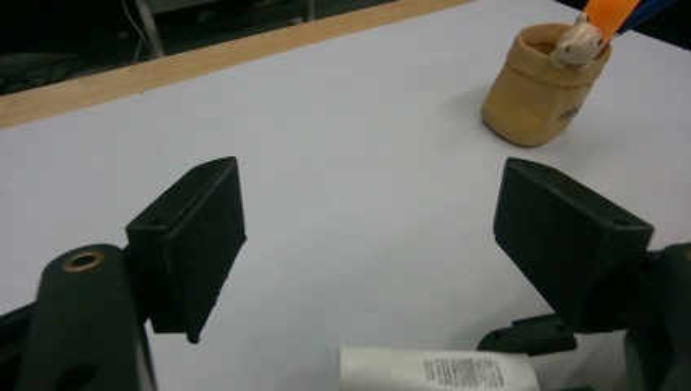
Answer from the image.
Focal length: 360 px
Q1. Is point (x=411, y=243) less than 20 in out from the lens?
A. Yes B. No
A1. A

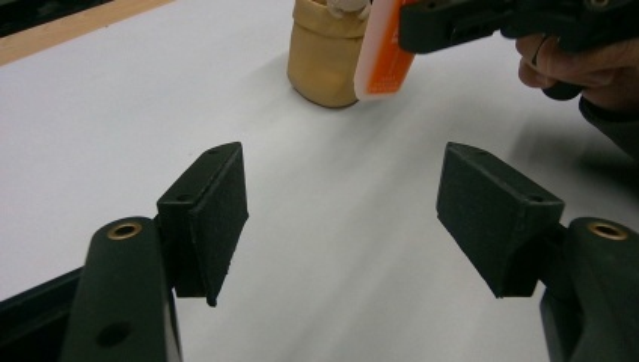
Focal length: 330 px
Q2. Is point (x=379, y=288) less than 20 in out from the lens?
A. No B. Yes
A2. B

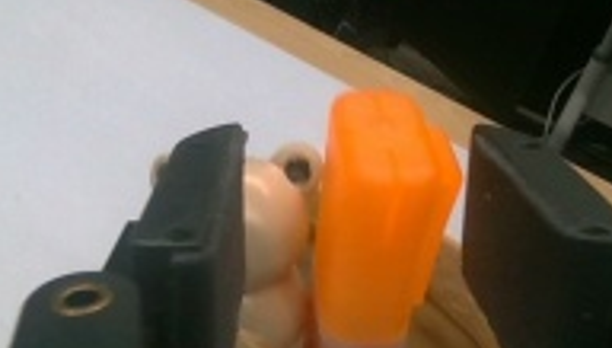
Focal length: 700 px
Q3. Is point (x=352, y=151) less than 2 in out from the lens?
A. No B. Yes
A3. A

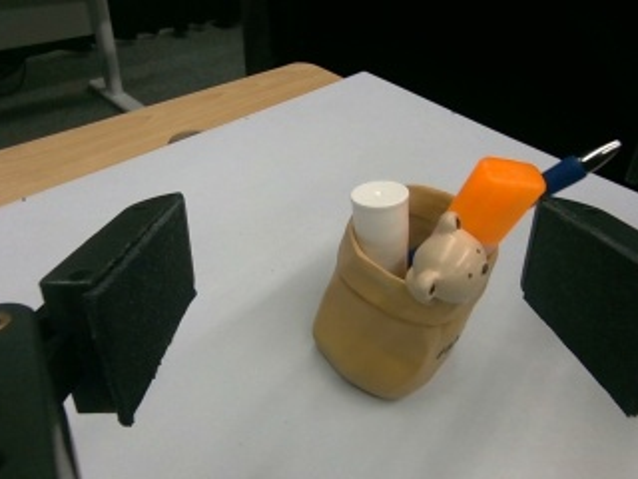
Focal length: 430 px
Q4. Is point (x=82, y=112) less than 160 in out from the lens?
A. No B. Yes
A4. B

